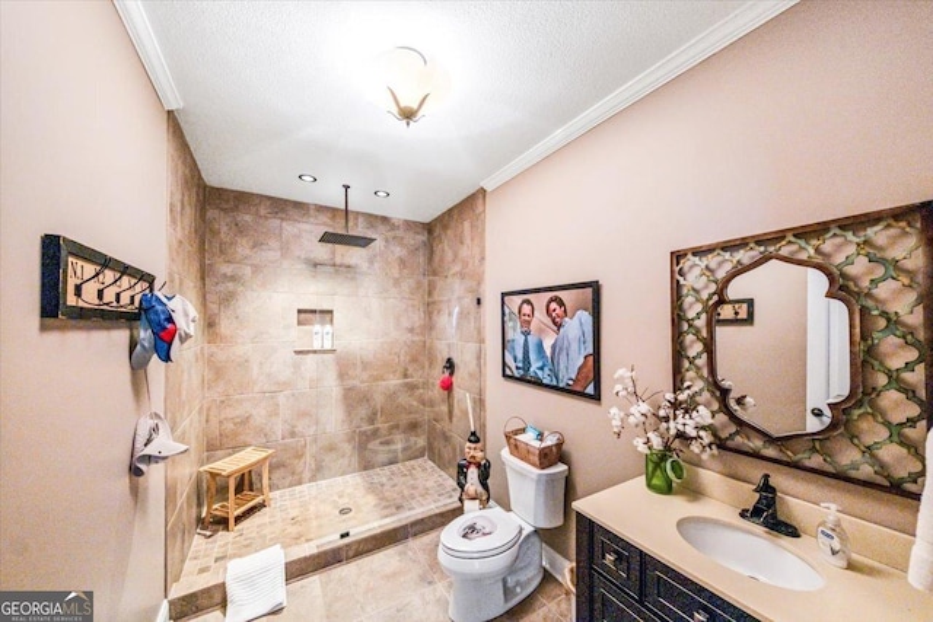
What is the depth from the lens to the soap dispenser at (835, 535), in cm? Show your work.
Edges: (823, 502), (839, 568)
Actual size across the view ≈ 19.6 cm
Size in pixels = √((839 − 823)² + (568 − 502)²) = 68 px
Focal length ≈ 330 px
Distance from the camera = focal length × actual size ÷ size in pixels = 330 × 19.6 ÷ 68 = 95.1 cm
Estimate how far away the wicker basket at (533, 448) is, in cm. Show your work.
Edges: (503, 433), (561, 455)
Actual size across the view ≈ 35.2 cm
Size in pixels = √((561 − 503)² + (455 − 433)²) = 62 px
Distance from the camera = focal length × actual size ÷ size in pixels = 330 × 35.2 ÷ 62 = 187.4 cm
